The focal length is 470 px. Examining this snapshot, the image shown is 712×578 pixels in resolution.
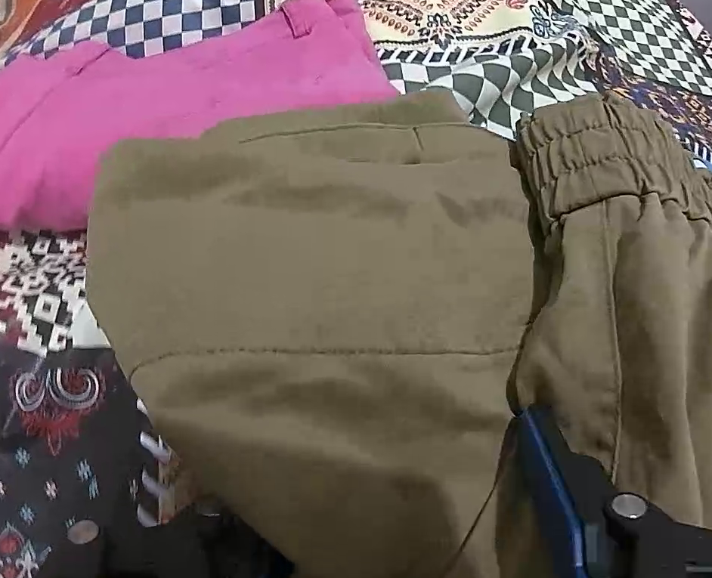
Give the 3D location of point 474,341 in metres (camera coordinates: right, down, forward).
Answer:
(0.030, 0.014, 0.116)

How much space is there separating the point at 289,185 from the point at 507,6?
22.5cm

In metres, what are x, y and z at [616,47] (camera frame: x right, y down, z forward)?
(0.220, -0.217, 0.321)

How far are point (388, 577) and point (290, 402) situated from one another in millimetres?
45

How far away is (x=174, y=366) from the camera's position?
0.314ft

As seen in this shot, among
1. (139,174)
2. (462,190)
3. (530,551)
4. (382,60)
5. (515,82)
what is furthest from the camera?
(382,60)

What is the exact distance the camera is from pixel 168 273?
10.6 centimetres

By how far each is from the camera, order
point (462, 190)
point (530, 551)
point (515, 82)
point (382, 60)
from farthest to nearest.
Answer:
point (382, 60) → point (515, 82) → point (462, 190) → point (530, 551)

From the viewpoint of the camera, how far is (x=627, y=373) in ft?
0.342

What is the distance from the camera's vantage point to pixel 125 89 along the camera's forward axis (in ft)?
0.744

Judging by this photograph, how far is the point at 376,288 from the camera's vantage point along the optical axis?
4.58 inches

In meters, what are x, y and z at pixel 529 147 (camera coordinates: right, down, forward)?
(0.060, -0.051, 0.151)

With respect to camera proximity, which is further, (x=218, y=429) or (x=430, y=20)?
(x=430, y=20)

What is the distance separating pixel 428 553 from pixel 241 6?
1.085ft

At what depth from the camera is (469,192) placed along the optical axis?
0.139 m

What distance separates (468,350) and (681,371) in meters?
0.058

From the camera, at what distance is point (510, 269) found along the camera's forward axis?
0.426ft

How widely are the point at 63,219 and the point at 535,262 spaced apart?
0.197 m

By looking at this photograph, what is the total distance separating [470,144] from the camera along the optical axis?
0.521 ft

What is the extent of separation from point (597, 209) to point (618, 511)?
9.9 cm

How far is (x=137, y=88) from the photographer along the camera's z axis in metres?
0.228

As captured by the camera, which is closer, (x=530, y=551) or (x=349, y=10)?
(x=530, y=551)

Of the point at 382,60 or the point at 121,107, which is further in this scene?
the point at 382,60
